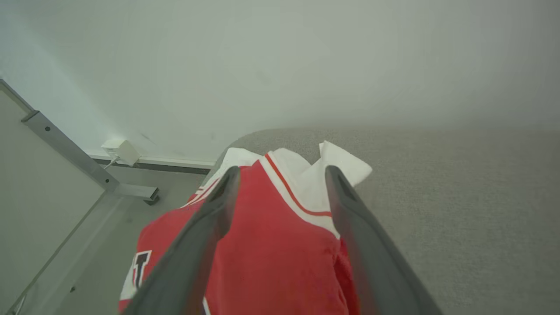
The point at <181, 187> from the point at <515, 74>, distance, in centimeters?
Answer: 89.2
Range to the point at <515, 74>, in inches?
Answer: 12.4
